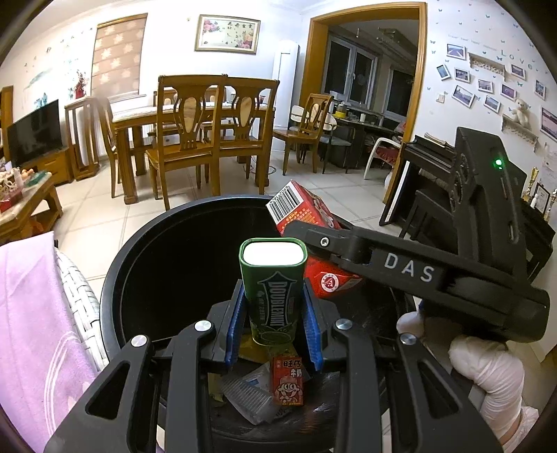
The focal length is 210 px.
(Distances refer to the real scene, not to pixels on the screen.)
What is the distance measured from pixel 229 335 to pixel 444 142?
176.0cm

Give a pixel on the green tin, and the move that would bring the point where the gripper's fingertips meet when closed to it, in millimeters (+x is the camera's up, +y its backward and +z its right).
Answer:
(273, 296), offset (3, 26, 0)

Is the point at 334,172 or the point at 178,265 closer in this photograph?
the point at 178,265

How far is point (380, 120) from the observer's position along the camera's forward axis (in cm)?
352.6

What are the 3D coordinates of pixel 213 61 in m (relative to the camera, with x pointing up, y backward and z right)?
(2.613, -2.386, -0.910)

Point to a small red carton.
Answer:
[287, 381]

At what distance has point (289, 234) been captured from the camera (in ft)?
0.52

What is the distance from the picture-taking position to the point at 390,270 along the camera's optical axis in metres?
0.08

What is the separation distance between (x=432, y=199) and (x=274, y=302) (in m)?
1.49

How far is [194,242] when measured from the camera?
0.821 feet

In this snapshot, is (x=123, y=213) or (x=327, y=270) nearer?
(x=327, y=270)

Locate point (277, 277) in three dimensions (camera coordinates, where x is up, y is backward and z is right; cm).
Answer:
(-2.0, -9.7, 0.2)

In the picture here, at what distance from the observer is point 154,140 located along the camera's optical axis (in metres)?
1.87

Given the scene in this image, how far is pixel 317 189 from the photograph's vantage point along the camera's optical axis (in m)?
2.23

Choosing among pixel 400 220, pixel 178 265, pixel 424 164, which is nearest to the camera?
pixel 178 265

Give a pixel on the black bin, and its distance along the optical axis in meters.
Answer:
[115,278], 0.140 meters

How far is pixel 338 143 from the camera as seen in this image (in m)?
2.52

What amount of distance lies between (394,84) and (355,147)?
273.8 cm

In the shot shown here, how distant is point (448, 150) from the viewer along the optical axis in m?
1.04

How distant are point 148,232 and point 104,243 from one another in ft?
4.80
